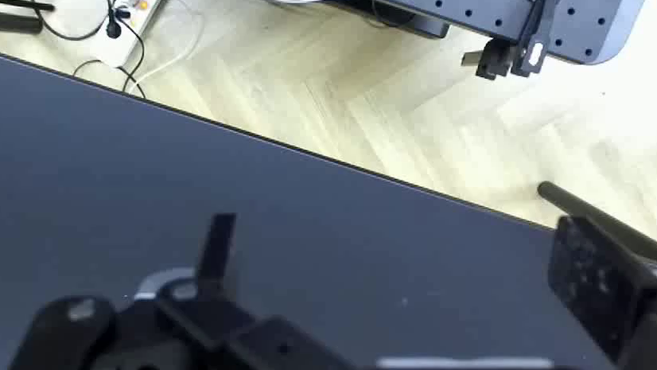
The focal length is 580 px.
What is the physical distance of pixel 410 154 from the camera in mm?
1452

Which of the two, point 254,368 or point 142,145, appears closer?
point 254,368

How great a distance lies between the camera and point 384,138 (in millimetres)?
1447

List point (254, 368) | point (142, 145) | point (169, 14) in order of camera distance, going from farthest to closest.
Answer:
1. point (169, 14)
2. point (142, 145)
3. point (254, 368)

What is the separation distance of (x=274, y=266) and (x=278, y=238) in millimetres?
32

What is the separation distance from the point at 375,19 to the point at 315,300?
907 mm

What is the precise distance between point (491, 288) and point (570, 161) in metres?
0.919

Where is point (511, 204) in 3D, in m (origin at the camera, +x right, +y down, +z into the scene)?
(0.445, 0.046, 1.462)

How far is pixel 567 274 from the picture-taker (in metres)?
0.158

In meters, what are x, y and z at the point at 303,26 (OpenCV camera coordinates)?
(-0.062, -0.385, 1.409)

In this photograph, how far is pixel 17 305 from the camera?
64.3 cm

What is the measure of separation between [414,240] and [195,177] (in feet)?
0.785

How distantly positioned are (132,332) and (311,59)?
1.353 meters

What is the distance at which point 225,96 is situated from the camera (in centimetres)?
144.0

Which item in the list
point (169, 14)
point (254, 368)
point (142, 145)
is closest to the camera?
point (254, 368)

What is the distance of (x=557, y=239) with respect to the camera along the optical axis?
16.1 centimetres

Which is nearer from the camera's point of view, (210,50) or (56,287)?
(56,287)

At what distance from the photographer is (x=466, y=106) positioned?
4.682ft

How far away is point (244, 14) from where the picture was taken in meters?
1.409

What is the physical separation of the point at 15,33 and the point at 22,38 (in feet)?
0.072

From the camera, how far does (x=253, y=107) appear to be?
1.443 meters

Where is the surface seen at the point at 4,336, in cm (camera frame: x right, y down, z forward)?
(-37.2, 17.5, 65.1)

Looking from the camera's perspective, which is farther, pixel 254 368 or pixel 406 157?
pixel 406 157
